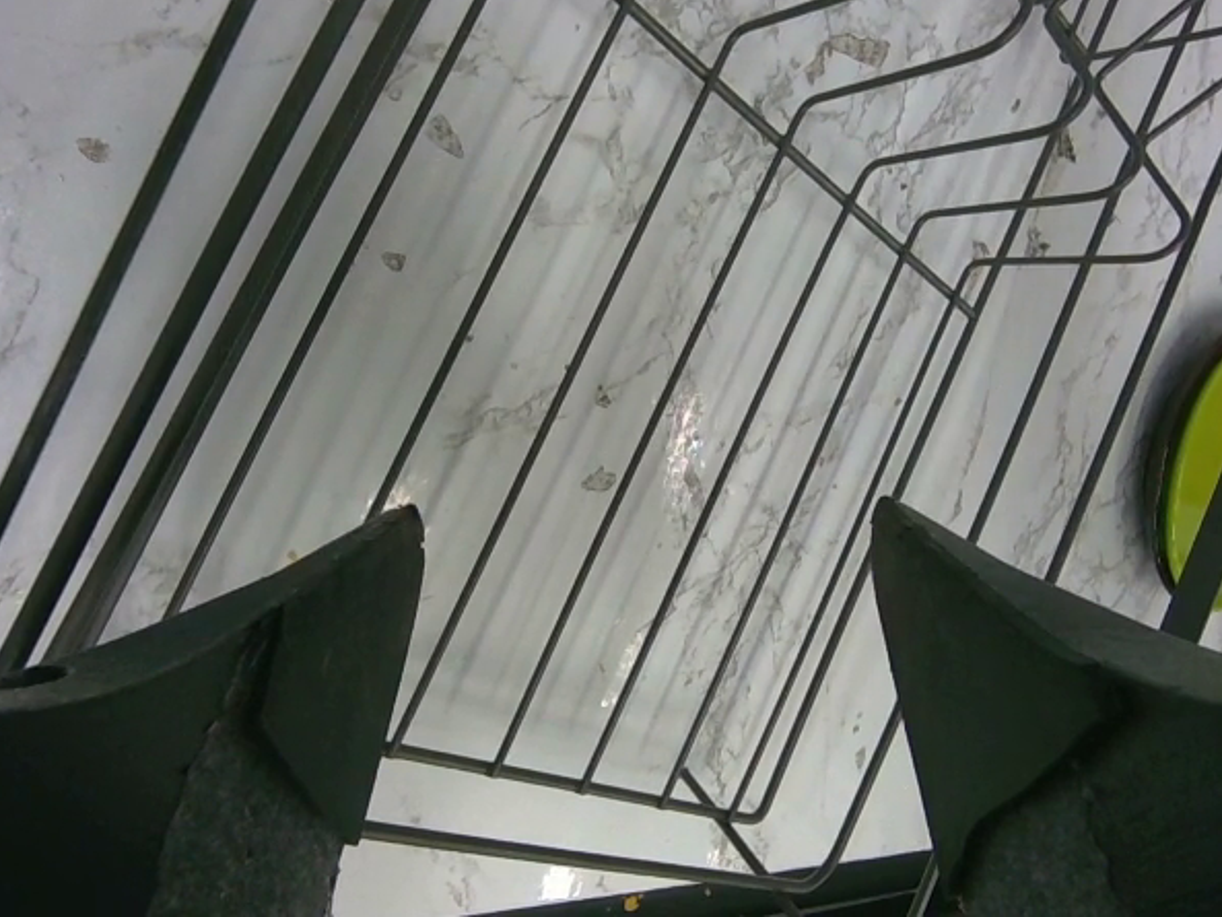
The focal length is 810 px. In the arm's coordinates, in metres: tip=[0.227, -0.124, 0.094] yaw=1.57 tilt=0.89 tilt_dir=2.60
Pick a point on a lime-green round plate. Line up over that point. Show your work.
Lime-green round plate: pixel (1214, 413)
Where the gripper would land: (476, 455)
Error right in the image ≈ 0.395 m
Error up in the image ≈ -0.017 m (as if seen from straight overhead; perspective puts the point's pixel above the landing spot)
Image right, in the arm's axes = (cos(yaw), sin(yaw)) = (cos(1.57), sin(1.57)) = (0.001, 1.000)
Image up, in the arm's axes = (-sin(yaw), cos(yaw)) = (-1.000, 0.001)
Move = error right × image right + error up × image up = 0.395 × (0.001, 1.000) + (-0.017) × (-1.000, 0.001) = (0.017, 0.395) m
Goal = tip + move = (0.227, -0.124) + (0.017, 0.395) = (0.244, 0.271) m
Distance to move = √(0.017² + 0.395²) = 0.395 m
Lined up before moving (within 0.02 m)? 0.395 ≥ 0.02, so no
